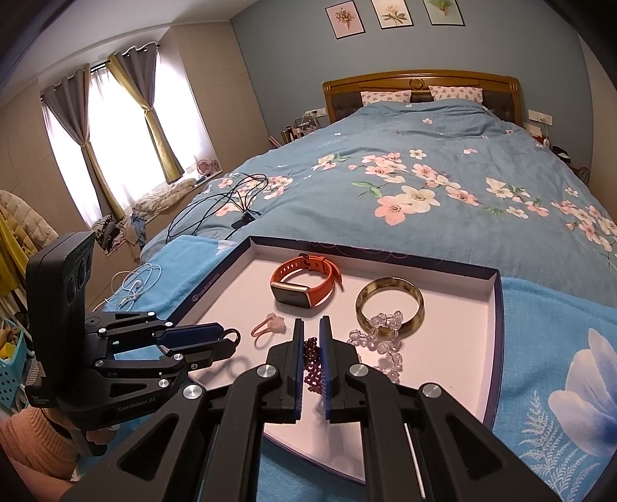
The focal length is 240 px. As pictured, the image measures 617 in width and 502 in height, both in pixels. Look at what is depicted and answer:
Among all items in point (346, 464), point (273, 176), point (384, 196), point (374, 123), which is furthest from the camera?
point (374, 123)

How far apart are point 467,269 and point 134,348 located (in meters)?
0.302

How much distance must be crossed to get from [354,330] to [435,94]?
1966 millimetres

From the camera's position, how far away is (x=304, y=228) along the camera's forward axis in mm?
471

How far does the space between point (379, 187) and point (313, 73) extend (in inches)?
86.21

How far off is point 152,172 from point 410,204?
8.333ft

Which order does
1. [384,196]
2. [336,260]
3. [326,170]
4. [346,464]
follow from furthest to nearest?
[326,170] → [384,196] → [336,260] → [346,464]

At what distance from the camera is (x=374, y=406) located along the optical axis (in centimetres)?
6.1

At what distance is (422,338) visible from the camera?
0.564 ft

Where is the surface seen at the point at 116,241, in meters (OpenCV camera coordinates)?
(-1.640, -0.221, 1.504)

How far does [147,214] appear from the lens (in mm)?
1732

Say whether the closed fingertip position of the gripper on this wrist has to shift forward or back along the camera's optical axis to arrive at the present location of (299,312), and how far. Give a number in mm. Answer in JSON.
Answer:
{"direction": "forward", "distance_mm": 99}

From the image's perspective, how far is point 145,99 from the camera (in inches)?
58.54

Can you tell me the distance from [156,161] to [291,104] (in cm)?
158.7

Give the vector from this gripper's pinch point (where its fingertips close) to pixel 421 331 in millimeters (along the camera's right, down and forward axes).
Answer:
(91, 16, 47)

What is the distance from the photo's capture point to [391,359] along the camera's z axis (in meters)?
0.165

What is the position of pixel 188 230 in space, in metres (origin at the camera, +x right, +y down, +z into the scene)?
(-0.430, -0.131, 0.756)

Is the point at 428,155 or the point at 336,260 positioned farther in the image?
the point at 428,155

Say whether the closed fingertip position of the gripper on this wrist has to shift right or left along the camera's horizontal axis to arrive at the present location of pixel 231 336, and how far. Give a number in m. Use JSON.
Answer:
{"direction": "left", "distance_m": 0.077}

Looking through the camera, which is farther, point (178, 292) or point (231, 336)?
point (178, 292)

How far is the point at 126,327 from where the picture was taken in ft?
0.499

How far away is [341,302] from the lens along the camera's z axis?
0.224 m

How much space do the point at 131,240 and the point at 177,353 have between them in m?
2.050

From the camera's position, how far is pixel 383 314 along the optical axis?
0.191 m

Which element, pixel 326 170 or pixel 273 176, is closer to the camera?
pixel 326 170

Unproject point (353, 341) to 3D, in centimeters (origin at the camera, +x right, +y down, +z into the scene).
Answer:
(3.6, 6.1, 18.7)

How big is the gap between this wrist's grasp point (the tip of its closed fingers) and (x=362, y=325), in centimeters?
8.3
